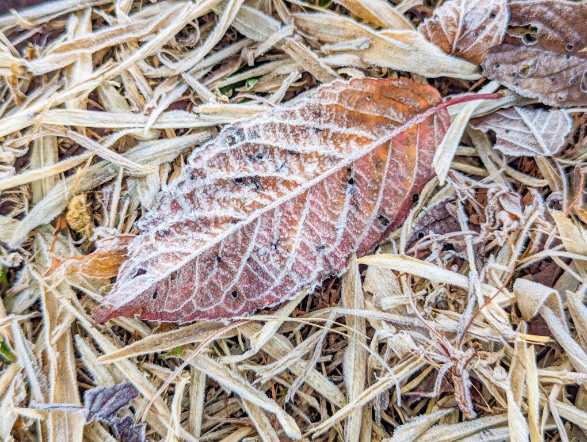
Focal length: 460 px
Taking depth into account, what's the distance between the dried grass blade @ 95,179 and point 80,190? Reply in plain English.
The actual distance between the dried grass blade @ 95,179 and point 80,190 is close to 0.4 cm.
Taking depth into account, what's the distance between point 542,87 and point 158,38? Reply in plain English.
The actual distance between point 542,87 and point 158,38 is close to 9.1 cm.
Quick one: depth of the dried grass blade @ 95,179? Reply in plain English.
The depth of the dried grass blade @ 95,179 is 11.2 cm.
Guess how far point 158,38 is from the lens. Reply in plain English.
Seen from the camera, point 158,38 lies at a depth of 11.0 cm.
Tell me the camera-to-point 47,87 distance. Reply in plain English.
The range from the camera to point 47,87 is 11.2 cm.
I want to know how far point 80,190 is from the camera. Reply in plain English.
From where the picture was taken, point 80,190 is about 11.1 cm away.
